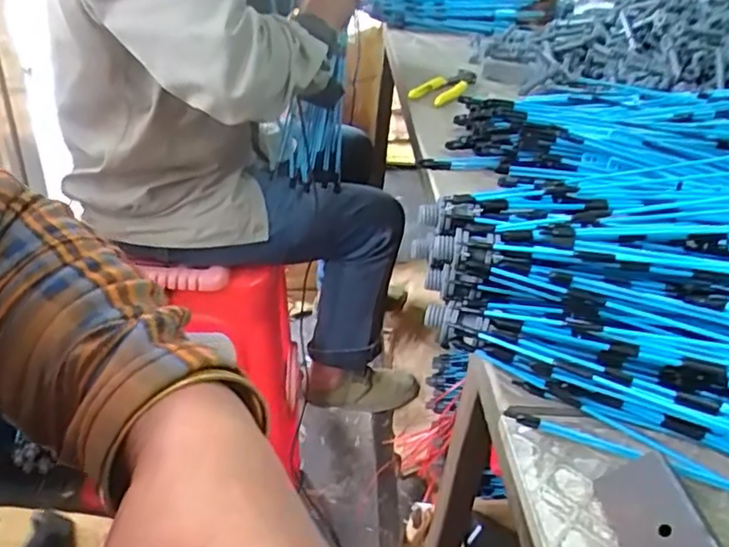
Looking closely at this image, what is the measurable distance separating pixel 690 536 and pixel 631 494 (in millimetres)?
33

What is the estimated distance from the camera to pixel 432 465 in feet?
3.621

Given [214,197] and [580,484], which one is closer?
[580,484]

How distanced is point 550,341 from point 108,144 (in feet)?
2.218

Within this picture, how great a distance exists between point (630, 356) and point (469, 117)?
412 mm

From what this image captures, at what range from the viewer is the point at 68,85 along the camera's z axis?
77.2 centimetres

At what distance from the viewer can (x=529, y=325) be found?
0.343 m

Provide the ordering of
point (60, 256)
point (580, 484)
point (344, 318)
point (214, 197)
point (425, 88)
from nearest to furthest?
point (60, 256) → point (580, 484) → point (425, 88) → point (214, 197) → point (344, 318)

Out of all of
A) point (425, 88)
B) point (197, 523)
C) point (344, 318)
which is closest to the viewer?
point (197, 523)

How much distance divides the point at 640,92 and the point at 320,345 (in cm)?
71.5

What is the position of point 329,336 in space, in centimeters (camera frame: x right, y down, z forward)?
(-6.5, 11.9, 116.0)

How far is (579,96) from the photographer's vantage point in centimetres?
68.2

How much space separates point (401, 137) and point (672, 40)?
5.125 ft

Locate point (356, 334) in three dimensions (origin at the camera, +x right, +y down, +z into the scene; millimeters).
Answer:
(-15, 114, 1144)

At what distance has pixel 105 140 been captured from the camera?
2.660 ft

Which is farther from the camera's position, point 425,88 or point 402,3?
point 402,3

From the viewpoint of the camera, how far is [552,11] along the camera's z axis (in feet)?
3.765

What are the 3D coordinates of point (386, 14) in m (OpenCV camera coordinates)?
(0.041, -0.485, 1.151)

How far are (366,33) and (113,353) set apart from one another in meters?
1.386

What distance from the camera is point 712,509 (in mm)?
302

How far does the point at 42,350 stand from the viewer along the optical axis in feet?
0.795

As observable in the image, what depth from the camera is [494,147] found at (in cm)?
62.6

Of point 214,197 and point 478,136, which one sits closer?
point 478,136
